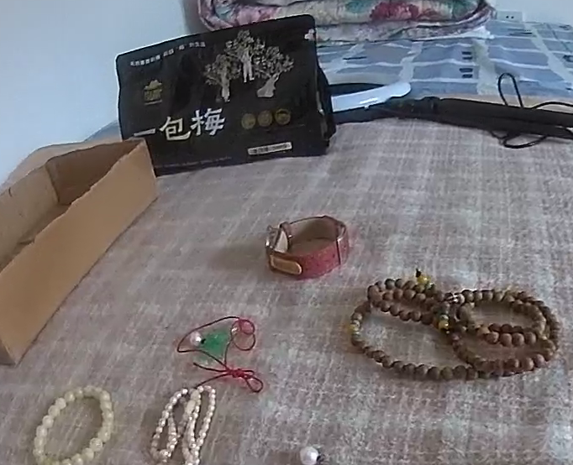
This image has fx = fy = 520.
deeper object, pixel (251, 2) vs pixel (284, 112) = pixel (251, 2)
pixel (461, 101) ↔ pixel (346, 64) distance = 514mm
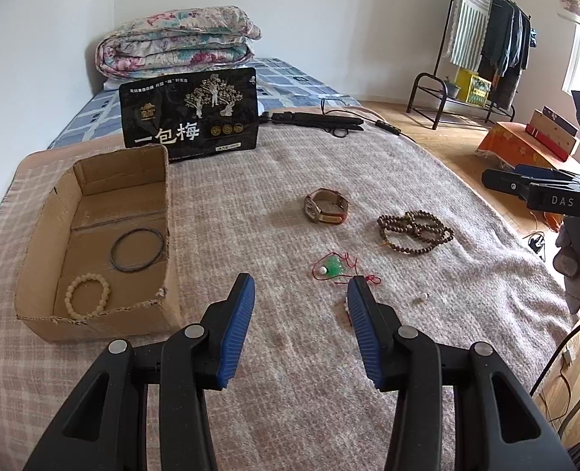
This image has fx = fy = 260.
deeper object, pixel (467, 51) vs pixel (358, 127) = pixel (467, 51)
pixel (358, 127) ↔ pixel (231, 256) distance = 450mm
